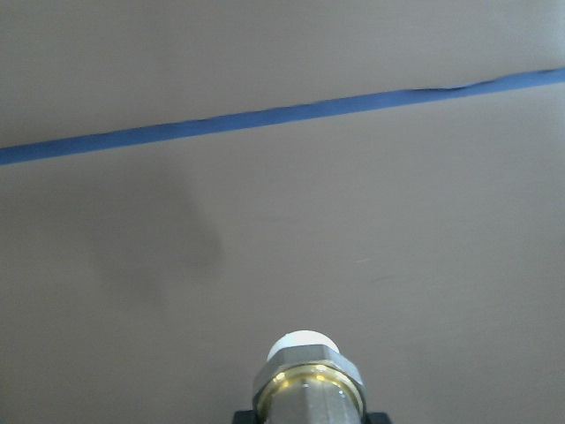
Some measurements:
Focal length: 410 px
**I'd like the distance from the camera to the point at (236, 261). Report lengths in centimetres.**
26.3 centimeters

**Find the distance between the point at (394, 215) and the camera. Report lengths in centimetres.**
26.9 centimeters

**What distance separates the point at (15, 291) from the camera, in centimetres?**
25.2 centimeters

